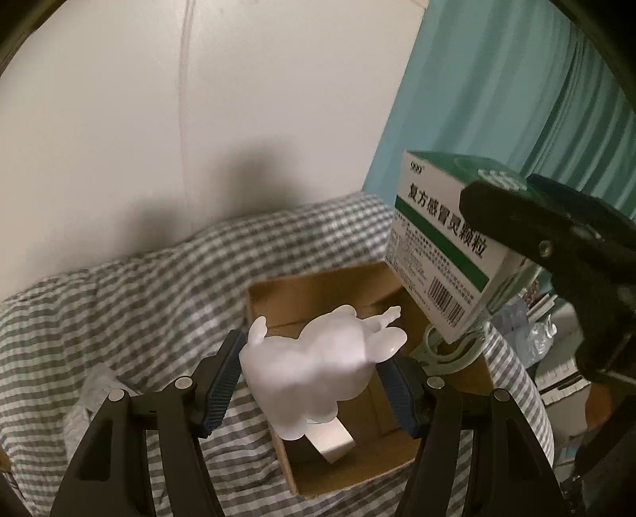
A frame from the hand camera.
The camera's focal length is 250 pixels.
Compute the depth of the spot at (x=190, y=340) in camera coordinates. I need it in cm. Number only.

27

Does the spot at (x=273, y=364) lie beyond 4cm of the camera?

yes

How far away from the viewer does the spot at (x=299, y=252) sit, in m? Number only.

0.35

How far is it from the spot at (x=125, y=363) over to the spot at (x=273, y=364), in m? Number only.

0.27

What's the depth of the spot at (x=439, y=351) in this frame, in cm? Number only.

27

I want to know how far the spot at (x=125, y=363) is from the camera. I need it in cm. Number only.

23

